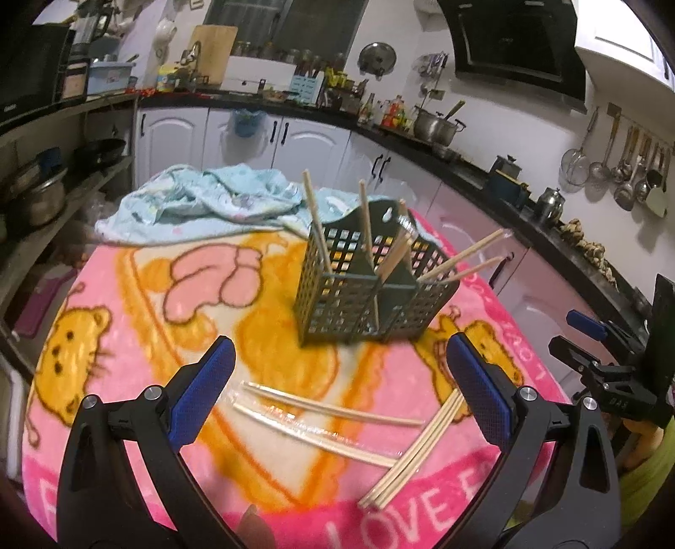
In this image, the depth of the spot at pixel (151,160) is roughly 107 centimeters.
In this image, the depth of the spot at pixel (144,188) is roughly 42 centimeters.
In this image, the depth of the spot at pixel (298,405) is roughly 23 centimeters.
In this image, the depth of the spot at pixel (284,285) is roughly 36 centimeters.
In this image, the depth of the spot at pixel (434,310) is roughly 32 centimeters.
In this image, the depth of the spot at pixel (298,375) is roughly 26 centimeters.
